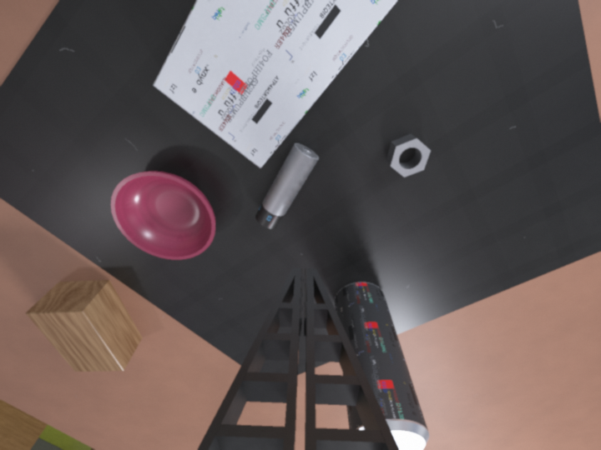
[request] Are the camera and the nut near <415, 162> more than 95 millimeters apart? Answer yes or no.
[reply] yes
[request] Which is at less depth: the battery near <286, 186> or the bowl near <164, 215>?
[reply] The battery is in front.
[request] Give the 3D distance separating the battery near <286, 186> and the box near <262, 63>. Roughly is fine.
[reply] Best guess: 82 millimeters.
[request] Estimate the distance from the camera to the spot at pixel <143, 66>. Roughly is fine.
[reply] Its depth is about 190 millimeters.
[request] Which is farther from the spot the photo was taken from, the can near <381, 362> or the box near <262, 63>?
[reply] The can is more distant.
[request] Give me the difference in range between the spot at pixel <180, 295> and the spot at pixel <507, 43>, the first being farther. Roughly is fine.
[reply] About 125 millimeters further away.
